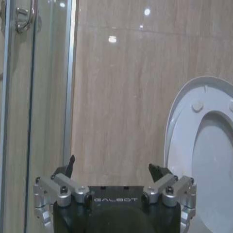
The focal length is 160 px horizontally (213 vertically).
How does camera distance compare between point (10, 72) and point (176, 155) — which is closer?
point (10, 72)

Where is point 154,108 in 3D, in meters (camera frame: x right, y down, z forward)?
(0.200, -0.031, 0.852)

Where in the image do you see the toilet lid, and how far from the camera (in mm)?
[177,104], 604 mm

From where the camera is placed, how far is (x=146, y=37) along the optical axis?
0.851 meters

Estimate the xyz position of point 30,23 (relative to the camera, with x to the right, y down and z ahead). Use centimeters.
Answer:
(-25.4, -20.6, 44.9)

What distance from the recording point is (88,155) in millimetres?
815

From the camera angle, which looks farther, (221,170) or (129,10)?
(129,10)

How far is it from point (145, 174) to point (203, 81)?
43.5 cm

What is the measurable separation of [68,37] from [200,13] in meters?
0.703

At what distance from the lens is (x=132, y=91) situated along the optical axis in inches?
33.29

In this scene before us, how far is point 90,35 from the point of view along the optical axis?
32.81 inches

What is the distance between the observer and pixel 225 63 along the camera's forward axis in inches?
34.30

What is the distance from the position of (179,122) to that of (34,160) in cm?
49.8

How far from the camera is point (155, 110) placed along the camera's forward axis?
85.2cm

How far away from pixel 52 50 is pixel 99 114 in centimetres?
33.5

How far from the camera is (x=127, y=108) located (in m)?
0.841

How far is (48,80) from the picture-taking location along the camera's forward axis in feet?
1.905
